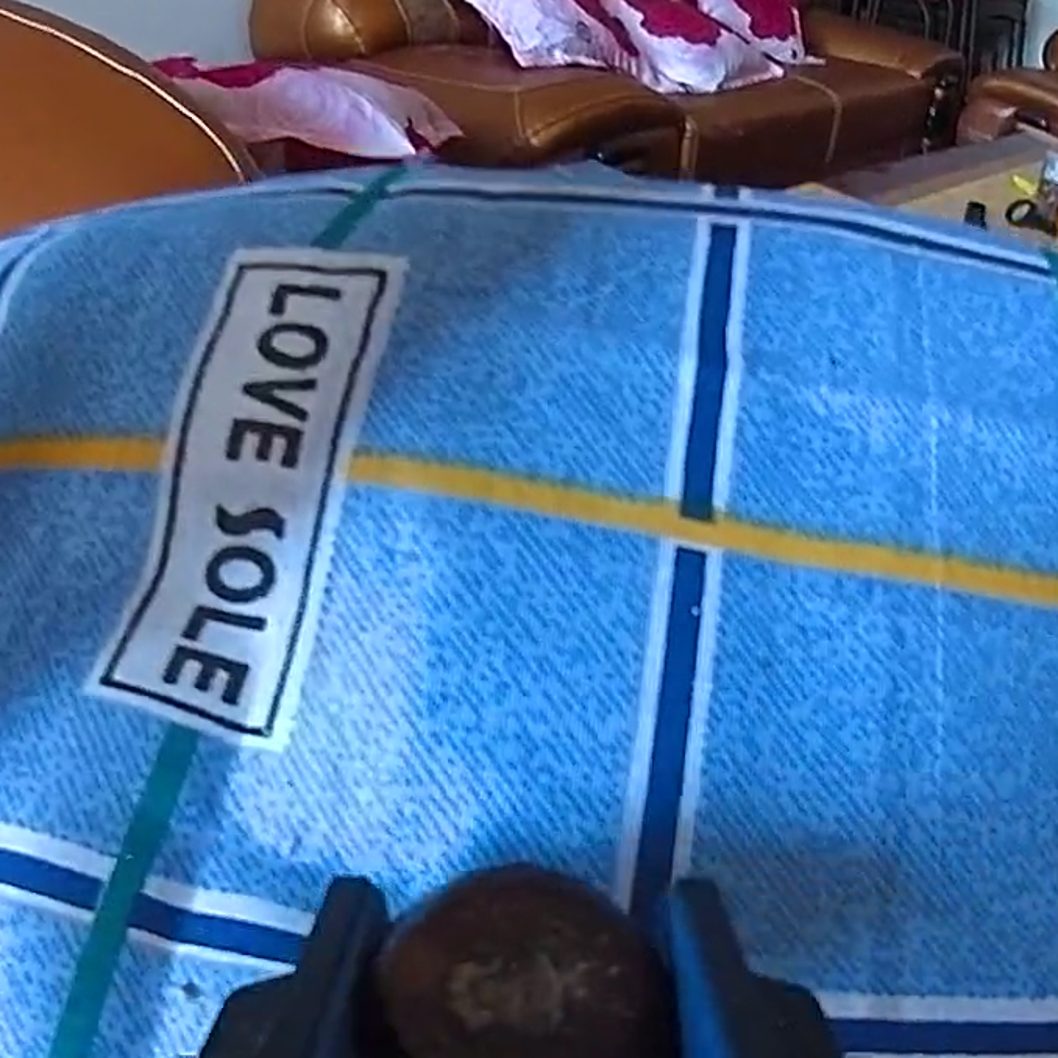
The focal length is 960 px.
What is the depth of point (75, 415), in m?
0.167
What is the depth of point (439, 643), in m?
0.151
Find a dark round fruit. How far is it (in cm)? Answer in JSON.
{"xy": [526, 1011], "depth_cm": 9.7}
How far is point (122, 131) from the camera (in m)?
0.687
